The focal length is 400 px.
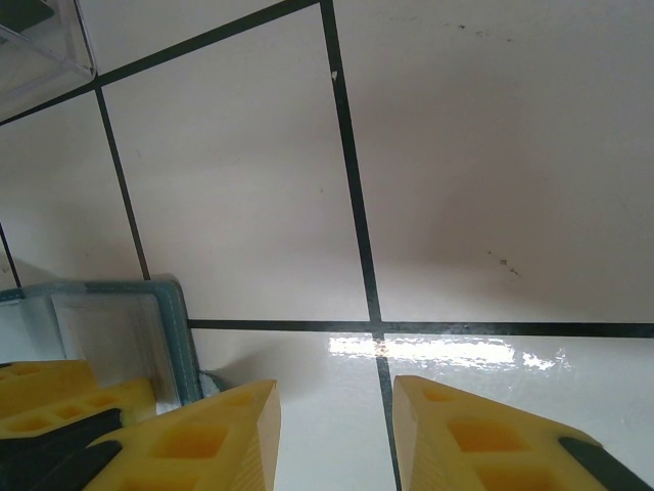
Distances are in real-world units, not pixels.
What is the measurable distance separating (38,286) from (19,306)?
0.012 m

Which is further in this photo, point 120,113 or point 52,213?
point 52,213

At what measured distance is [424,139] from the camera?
11.0 centimetres

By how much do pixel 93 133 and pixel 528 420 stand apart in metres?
0.178

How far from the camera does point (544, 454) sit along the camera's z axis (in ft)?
0.187

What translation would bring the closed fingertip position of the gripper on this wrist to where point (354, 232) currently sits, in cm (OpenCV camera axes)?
(0.6, -4.0, 3.3)

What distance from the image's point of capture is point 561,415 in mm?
113

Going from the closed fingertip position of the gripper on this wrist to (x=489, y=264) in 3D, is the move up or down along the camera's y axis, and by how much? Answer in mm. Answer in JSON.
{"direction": "up", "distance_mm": 30}

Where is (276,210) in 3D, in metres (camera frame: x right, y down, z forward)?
(-0.017, -0.013, 0.135)

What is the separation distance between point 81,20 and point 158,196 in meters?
0.072

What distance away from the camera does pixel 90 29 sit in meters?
0.150

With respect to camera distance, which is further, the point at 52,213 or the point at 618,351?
the point at 52,213

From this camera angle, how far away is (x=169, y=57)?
0.139 m

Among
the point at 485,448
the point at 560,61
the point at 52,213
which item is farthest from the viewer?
the point at 52,213

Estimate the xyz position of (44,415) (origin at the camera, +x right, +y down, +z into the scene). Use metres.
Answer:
(-0.091, 0.053, 0.128)

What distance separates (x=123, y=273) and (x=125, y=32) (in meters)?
0.096

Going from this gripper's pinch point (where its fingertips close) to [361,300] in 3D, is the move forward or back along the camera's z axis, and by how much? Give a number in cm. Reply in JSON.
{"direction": "forward", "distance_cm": 3.7}

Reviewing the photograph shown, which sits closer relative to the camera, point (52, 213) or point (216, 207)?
point (216, 207)

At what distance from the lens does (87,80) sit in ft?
0.513

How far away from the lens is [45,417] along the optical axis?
127 millimetres

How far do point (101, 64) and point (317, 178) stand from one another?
0.099 metres

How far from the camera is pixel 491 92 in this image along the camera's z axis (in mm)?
101

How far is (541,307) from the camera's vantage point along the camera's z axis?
10.8cm

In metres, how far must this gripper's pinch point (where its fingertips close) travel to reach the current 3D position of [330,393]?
0.054

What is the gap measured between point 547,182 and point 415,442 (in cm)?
7.1

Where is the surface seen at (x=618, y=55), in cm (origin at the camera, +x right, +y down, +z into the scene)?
(6.5, -4.3, 8.9)

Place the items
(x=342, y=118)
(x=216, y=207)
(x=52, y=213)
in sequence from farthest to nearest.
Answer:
(x=52, y=213)
(x=216, y=207)
(x=342, y=118)
